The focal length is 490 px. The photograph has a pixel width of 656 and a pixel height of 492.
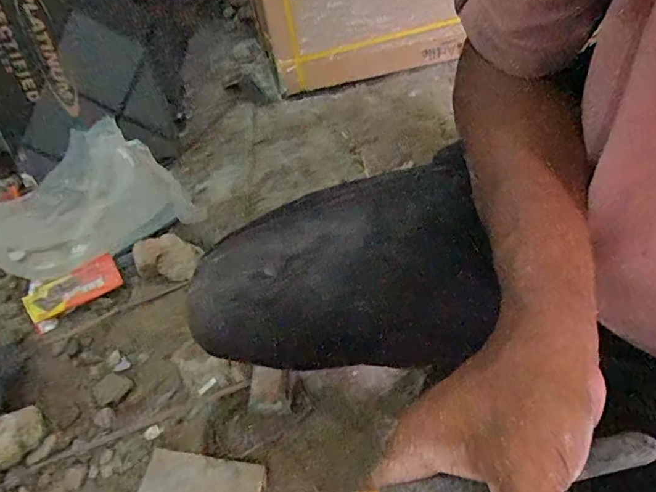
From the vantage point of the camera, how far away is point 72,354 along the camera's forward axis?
681mm

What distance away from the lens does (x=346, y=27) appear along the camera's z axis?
0.95 m

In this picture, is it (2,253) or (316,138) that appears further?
(316,138)

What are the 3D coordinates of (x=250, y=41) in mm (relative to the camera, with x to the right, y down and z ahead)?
(-168, -448, 1071)

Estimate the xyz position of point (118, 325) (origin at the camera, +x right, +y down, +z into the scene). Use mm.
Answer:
(-298, 113, 707)

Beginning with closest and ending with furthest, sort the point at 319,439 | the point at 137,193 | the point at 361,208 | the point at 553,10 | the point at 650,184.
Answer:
the point at 650,184 → the point at 553,10 → the point at 361,208 → the point at 319,439 → the point at 137,193

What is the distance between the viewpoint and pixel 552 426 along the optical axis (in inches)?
7.23

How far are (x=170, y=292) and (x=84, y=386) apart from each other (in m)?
0.17

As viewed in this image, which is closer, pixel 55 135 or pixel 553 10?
pixel 553 10

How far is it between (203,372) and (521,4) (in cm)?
56.4

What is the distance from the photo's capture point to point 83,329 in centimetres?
70.7

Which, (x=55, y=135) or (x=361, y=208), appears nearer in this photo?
(x=361, y=208)

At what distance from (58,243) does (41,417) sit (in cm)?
27.3

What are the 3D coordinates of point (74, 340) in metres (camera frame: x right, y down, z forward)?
(-0.352, 0.132, 0.695)

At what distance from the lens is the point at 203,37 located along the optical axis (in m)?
1.02

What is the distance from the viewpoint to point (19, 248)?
2.546 feet

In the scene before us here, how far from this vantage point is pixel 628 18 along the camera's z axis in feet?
0.75

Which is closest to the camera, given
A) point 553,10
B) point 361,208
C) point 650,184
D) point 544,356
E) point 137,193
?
point 544,356

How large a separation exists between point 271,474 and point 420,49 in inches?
32.94

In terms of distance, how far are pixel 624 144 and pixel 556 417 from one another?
0.15m

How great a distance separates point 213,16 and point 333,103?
0.964ft

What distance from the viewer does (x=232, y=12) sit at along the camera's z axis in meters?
1.01

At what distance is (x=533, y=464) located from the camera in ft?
0.58
